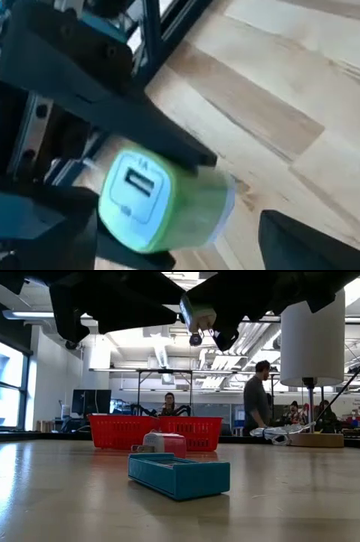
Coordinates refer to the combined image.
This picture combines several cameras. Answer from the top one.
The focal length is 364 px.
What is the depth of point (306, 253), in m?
0.080
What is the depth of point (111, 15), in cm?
17.0
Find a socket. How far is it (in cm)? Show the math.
Pixel: (137, 190)
Edge pixels: (102, 187), (223, 225)
Span in pixels = √((223 - 102)² + (225 - 187)²) = 127 px
Actual span ≈ 4.0 cm
Distance = focal length · actual span / span in pixels = 364 · 4.0 / 127 = 11.5 cm
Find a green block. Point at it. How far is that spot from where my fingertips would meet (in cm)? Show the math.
Where the fingertips would meet: pixel (181, 231), depth ≈ 11.0 cm
Green block: pixel (162, 202), depth ≈ 10.3 cm
Forward = object depth - fingertip depth = 10.3 - 11.0 = -0.7 cm
Right of the fingertips ≈ -0.6 cm
Down from the fingertips ≈ -1.0 cm
Total distance = √(forward² + right² + down²) = √((-0.7)² + (-0.6)² + (-1.0)²) = 1.4 cm
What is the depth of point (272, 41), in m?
0.373
